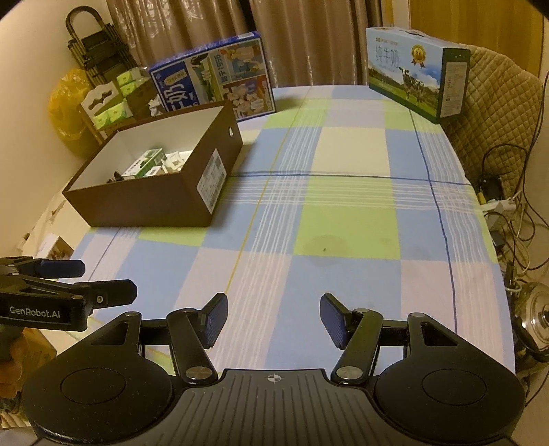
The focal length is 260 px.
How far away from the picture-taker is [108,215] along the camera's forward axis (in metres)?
0.44

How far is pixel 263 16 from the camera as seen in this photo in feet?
3.73

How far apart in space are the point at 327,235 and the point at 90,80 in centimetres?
194.2

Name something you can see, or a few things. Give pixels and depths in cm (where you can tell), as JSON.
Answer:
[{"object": "padded chair", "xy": [498, 103]}, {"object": "brown open box", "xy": [165, 202], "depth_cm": 38.2}, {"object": "green-and-white carton", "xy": [144, 166], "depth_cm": 52.2}]

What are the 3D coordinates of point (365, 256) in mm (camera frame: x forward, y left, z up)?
(329, -121, -27)

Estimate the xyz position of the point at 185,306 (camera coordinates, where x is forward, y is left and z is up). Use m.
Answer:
(0.329, 0.124, -0.096)

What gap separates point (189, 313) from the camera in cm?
9.3

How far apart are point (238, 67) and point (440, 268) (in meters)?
0.59

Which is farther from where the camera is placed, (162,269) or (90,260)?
(90,260)

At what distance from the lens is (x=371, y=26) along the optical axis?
100.4cm

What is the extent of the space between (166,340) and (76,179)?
0.57 meters

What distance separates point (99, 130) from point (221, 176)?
1255mm

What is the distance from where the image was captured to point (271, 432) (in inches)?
1.53

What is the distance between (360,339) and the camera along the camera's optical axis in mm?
73

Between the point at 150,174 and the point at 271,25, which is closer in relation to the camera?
the point at 150,174

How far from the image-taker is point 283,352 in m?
0.27

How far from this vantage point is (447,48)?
0.34 meters

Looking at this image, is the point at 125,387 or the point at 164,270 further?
the point at 164,270
